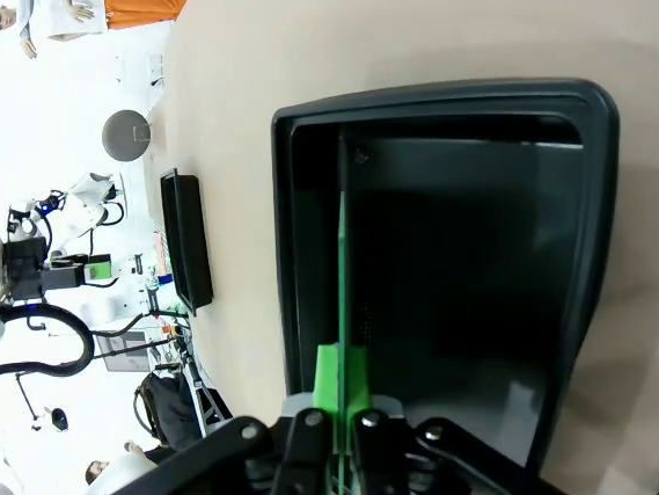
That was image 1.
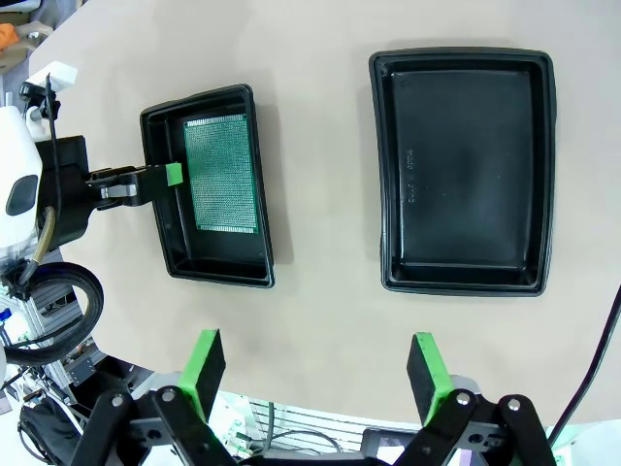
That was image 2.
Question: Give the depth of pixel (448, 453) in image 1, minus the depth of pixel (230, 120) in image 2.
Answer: -8.9 in.

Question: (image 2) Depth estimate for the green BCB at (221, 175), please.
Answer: 13.4 in.

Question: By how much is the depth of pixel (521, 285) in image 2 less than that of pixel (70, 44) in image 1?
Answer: 84.9 in.

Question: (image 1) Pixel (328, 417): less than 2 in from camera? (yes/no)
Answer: No.

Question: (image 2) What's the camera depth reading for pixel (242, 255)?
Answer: 14.4 in.

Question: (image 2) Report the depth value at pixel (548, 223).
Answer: 8.6 in.

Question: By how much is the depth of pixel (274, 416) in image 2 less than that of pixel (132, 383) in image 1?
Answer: 83.6 in.

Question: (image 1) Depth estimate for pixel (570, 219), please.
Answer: 4.1 in.

